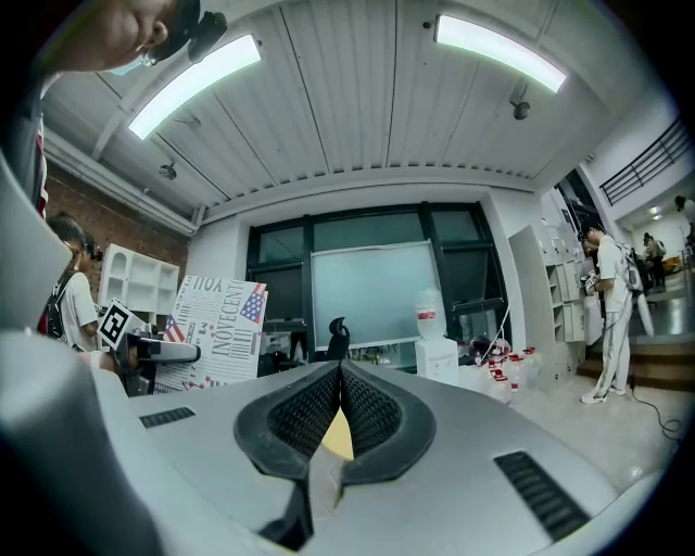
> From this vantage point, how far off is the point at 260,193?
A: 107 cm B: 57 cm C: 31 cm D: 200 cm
D
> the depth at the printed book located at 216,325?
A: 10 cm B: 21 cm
B
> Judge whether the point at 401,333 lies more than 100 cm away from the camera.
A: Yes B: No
A
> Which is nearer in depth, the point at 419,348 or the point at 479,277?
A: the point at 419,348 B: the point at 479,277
A
